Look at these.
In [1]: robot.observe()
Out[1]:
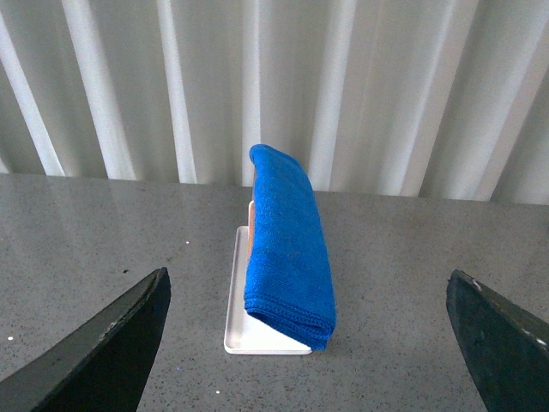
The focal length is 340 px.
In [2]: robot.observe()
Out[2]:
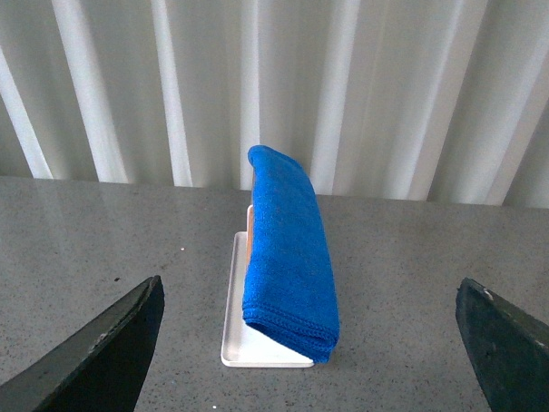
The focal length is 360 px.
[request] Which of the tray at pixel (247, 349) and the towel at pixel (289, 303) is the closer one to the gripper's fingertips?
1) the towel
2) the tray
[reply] 1
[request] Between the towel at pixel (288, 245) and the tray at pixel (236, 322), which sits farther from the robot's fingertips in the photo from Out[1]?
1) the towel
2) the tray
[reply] 2
